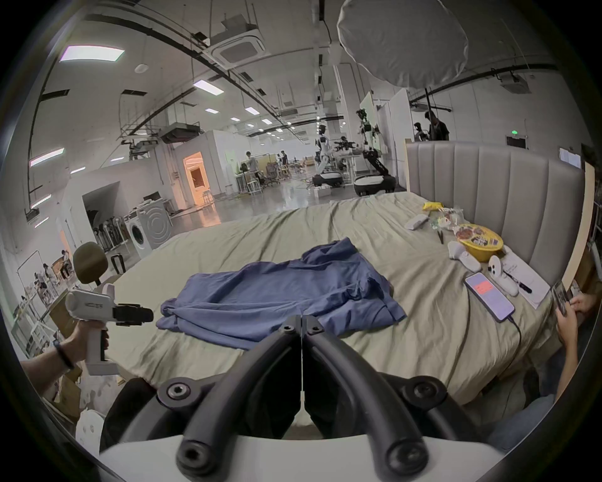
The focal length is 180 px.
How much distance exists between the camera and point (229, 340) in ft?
1.105

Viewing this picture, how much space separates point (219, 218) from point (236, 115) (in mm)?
5668

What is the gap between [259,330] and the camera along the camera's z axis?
355 millimetres

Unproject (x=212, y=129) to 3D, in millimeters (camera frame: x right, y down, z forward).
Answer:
(-3927, -4919, 6205)

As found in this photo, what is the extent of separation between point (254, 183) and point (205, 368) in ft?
20.185

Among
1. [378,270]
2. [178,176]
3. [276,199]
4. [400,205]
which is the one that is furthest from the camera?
[178,176]

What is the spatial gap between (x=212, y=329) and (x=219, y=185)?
296.10 inches

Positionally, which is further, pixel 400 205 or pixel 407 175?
pixel 407 175

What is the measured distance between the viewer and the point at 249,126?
21.702 feet

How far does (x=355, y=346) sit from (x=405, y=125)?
313.4 cm

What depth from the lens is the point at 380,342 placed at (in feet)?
0.906

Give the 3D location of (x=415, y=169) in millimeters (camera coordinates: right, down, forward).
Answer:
(724, -453, 914)

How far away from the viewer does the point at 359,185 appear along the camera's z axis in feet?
8.978

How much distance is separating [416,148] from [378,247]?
78.2cm

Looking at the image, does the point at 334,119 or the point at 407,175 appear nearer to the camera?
the point at 407,175

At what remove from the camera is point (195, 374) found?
0.255 m

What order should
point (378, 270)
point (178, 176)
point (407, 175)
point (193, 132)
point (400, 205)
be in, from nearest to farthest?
point (378, 270), point (400, 205), point (407, 175), point (193, 132), point (178, 176)

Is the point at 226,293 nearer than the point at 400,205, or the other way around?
the point at 226,293

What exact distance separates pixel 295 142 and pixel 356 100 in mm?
3112

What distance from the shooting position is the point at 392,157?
3.152 meters

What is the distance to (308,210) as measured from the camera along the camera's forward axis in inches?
43.60

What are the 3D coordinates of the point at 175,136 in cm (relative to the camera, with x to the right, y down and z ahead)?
(-489.4, -407.4, 498.7)

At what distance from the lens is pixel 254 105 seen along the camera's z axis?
5966mm
